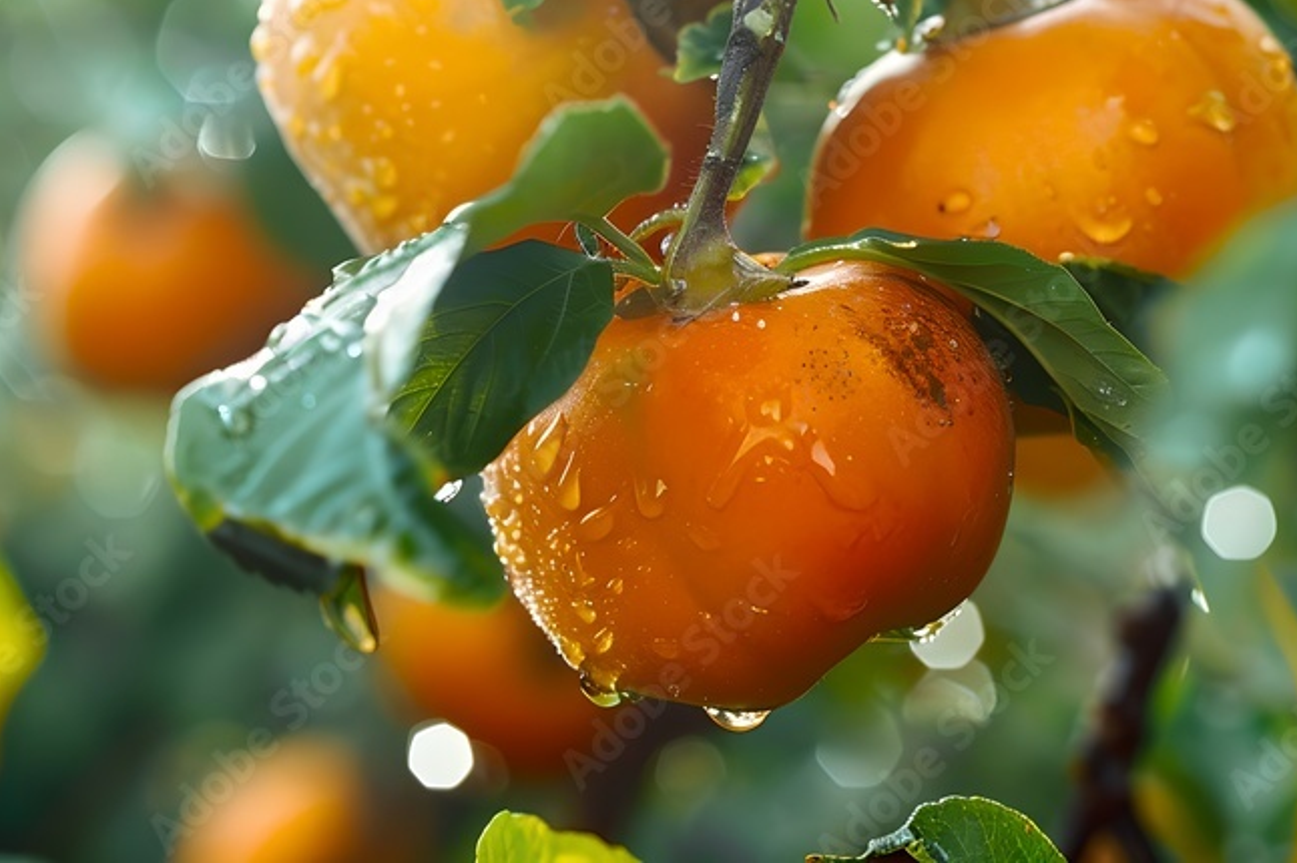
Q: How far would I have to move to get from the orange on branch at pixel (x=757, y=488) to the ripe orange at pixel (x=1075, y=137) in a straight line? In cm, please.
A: 7.4 centimetres
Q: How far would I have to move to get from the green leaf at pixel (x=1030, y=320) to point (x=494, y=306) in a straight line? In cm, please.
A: 7.1 centimetres
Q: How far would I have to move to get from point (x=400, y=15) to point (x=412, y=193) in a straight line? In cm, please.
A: 2.5 centimetres
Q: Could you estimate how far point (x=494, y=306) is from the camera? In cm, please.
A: 31.2 centimetres
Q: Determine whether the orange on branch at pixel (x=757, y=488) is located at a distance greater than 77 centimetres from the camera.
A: No
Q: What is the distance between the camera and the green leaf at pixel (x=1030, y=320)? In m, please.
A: 0.332 metres
